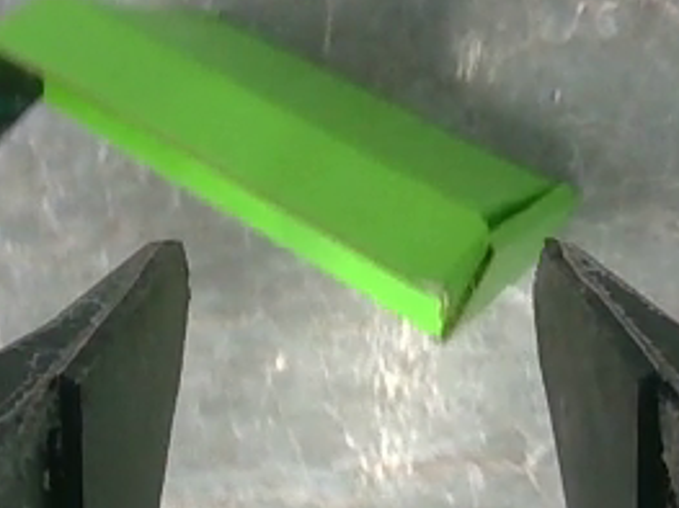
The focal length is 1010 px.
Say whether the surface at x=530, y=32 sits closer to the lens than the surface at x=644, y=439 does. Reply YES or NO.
NO

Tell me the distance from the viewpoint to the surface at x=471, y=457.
The camera is 30.7 centimeters from the surface at x=471, y=457.

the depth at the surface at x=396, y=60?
That's 29.5 centimeters.

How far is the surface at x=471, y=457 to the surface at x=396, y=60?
I get 12.0 centimeters.

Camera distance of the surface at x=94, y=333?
The depth is 11.1 centimeters.

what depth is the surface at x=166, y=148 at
The surface at x=166, y=148 sits about 21.6 centimeters away.

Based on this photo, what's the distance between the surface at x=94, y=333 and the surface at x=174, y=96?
It comes to 11.7 centimeters.

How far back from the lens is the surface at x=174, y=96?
It's 22.0 centimeters away.

